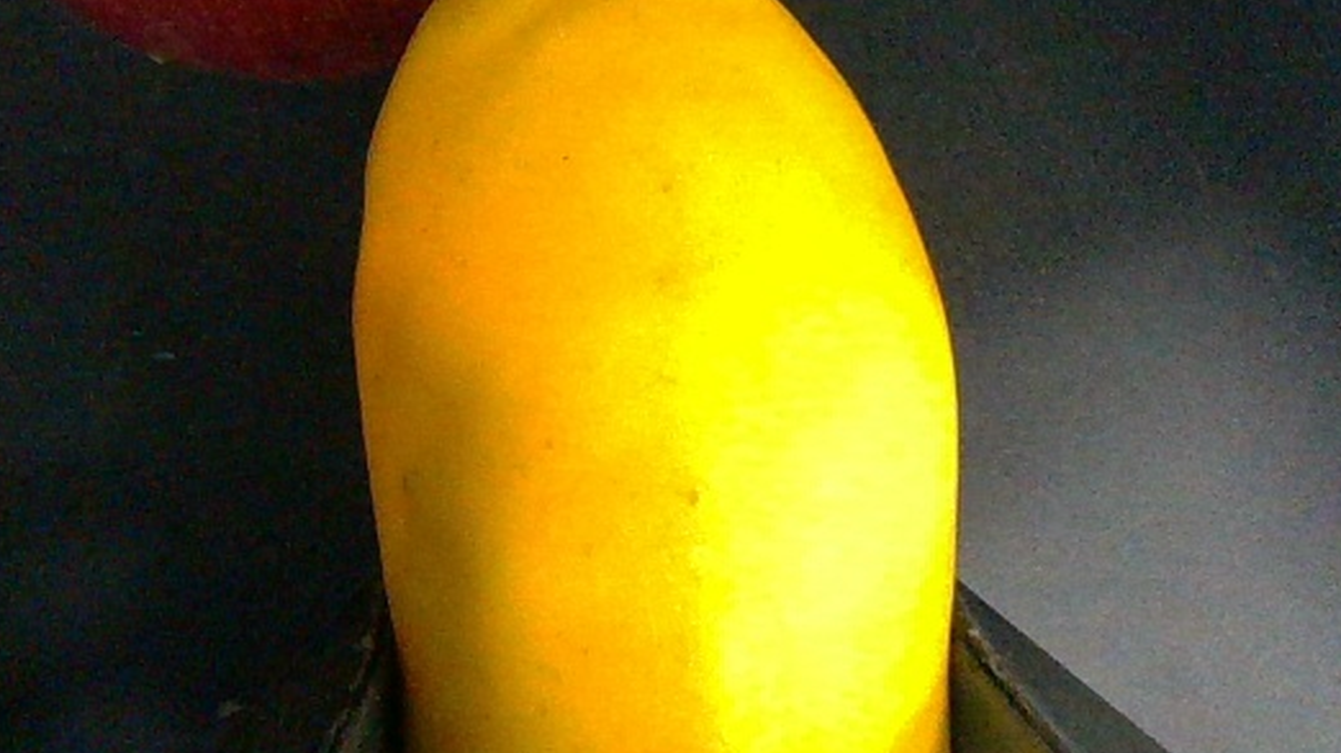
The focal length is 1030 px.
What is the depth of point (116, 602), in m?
0.150
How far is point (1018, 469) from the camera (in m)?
0.160
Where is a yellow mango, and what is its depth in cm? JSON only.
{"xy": [653, 363], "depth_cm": 7.2}
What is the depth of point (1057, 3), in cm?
17.1
